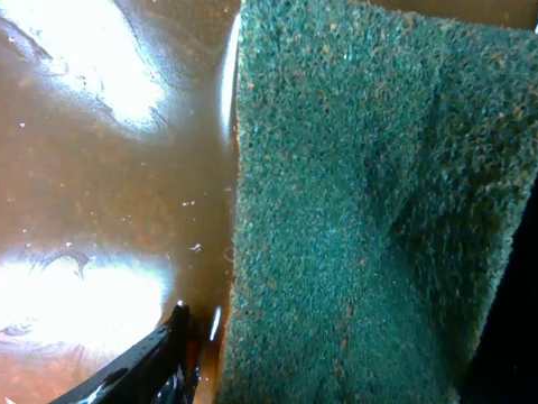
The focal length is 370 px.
(1) In which lateral direction, left or right, does the coarse green sponge at (x=362, y=297) sit relative to the gripper?
Solution: right
(2) Looking at the wrist camera feed, what's the up/down separation between the coarse green sponge at (x=362, y=297) and the gripper's pointing line? Round it.
Solution: up by 2 cm
